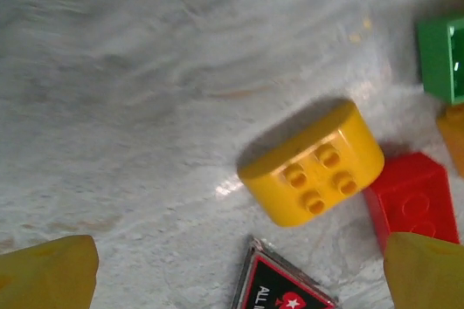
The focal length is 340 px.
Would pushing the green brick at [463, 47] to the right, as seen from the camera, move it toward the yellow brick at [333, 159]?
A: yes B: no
B: no
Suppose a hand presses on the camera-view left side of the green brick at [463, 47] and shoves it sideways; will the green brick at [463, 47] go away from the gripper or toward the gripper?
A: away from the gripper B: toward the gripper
A: away from the gripper
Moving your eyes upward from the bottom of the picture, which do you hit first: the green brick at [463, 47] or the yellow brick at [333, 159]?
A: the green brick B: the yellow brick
B: the yellow brick
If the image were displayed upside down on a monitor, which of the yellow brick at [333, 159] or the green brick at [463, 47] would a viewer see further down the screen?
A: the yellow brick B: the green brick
B: the green brick
